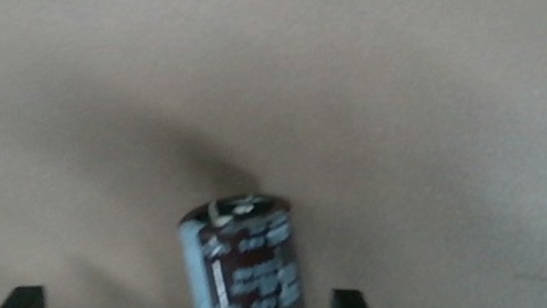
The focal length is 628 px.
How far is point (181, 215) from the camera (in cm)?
18.4
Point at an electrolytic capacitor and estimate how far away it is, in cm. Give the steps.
Pixel: (247, 297)
Edge pixels: (194, 307), (302, 288)
Apparent span = sqrt((302 - 194)**2 + (307 - 288)**2) = 110 px
Real span ~ 2.9 cm
Distance = focal length * real span / apparent span = 628 * 2.9 / 110 = 16.6 cm
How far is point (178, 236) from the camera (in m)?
0.184
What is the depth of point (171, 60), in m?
0.178
